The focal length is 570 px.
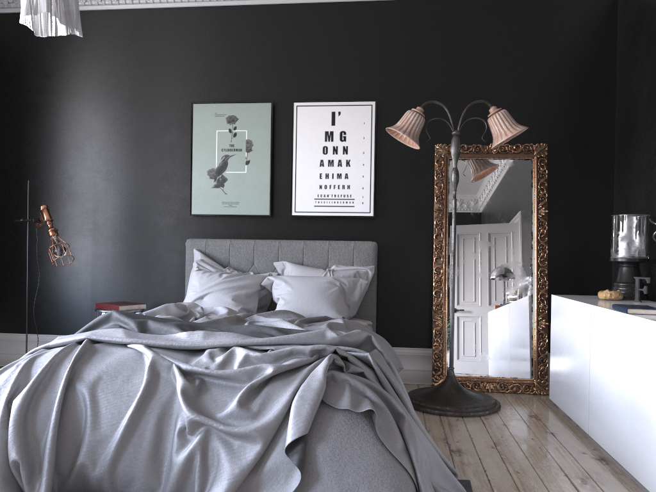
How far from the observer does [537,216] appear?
197 inches

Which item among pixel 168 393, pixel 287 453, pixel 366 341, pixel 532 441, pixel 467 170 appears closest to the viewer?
pixel 287 453

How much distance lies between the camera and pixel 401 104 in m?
5.22

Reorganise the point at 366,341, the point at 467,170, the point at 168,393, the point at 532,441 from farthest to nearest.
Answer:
the point at 467,170, the point at 532,441, the point at 366,341, the point at 168,393

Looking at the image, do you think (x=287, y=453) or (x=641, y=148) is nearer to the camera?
(x=287, y=453)

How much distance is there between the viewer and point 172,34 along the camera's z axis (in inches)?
215

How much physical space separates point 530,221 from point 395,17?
7.31 feet

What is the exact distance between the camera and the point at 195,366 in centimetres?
270

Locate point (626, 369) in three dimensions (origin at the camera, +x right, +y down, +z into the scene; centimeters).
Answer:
(162, 61, 308)

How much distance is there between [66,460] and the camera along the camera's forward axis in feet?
8.37

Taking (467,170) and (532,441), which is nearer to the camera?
(532,441)

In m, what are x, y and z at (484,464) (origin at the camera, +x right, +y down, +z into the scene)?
(0.89, 1.18, 3.22)

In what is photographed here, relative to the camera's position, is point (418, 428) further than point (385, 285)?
No

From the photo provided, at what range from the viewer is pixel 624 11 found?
4.85 metres

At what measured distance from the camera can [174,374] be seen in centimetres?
269

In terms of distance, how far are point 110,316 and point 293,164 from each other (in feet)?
8.04

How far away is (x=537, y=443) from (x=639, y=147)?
251 centimetres

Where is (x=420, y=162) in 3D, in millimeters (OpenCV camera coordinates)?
(849, -871, 5208)

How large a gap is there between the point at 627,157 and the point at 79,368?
14.5ft

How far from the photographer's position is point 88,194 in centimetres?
558

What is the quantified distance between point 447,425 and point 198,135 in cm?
342

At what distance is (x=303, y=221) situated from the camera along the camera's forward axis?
17.5 ft

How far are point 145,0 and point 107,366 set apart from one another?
4.06 m
